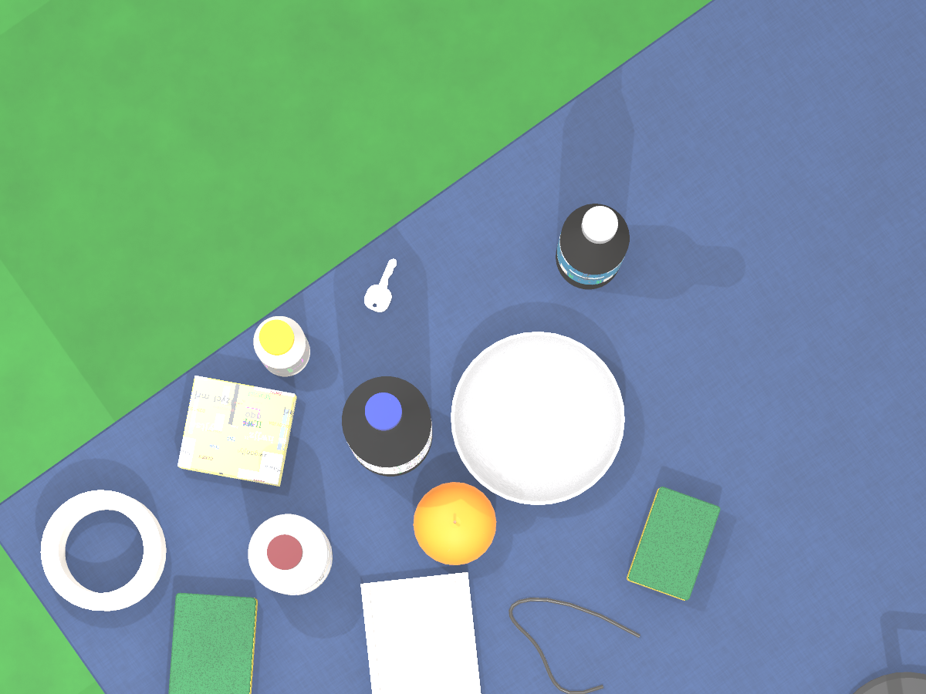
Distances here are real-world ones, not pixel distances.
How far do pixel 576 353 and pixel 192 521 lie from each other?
380 millimetres

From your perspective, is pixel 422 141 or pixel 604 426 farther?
pixel 422 141

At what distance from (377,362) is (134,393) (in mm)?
913

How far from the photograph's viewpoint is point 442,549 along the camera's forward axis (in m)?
2.77

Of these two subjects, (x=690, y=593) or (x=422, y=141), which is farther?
(x=422, y=141)

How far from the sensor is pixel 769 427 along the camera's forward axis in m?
2.84

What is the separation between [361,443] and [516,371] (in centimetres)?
25.2

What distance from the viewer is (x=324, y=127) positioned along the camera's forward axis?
373.0 centimetres

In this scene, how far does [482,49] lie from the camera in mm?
3739

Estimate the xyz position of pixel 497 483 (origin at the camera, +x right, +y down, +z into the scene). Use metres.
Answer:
(0.031, 0.123, 2.808)

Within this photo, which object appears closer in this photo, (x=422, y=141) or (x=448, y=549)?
(x=448, y=549)

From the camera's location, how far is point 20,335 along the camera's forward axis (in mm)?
3706

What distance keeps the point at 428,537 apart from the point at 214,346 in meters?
0.99

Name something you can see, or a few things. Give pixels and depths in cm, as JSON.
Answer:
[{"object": "box", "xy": [237, 430], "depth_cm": 279.6}, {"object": "bowl", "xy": [537, 418], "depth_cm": 283.4}]

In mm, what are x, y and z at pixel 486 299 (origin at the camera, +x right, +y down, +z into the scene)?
(21, -43, 2848)

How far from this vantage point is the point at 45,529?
9.119 ft

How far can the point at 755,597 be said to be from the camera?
282.3 cm

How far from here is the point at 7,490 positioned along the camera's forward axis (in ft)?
12.10
